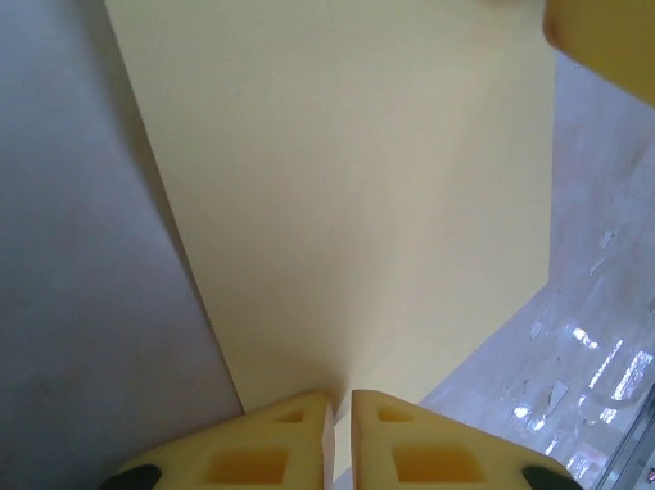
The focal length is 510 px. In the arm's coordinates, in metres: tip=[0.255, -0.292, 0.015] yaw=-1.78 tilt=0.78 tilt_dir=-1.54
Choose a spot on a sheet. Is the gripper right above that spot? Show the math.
Sheet: at (344, 149)
Spot straight below the gripper: (331, 408)
Gap right in the picture ~ 0.002 m
Gap up in the picture ~ 0.049 m
Picture right, in the arm's axes = (cos(yaw), sin(yaw)) = (cos(-1.78), sin(-1.78)) = (-0.208, -0.978)
Picture up, in the arm's axes = (-sin(yaw), cos(yaw)) = (0.978, -0.208)
Move = gap right * picture right + gap up * picture up = 0.002 * (-0.208, -0.978) + 0.049 * (0.978, -0.208) = (0.048, -0.012) m
Goal = tip + move = (0.255, -0.292) + (0.048, -0.012) = (0.303, -0.304) m
Length of the move = sqrt(0.048**2 + (-0.012)**2) = 0.049 m
Lined up (within 0.02 m)? 0.049 >= 0.02, so no
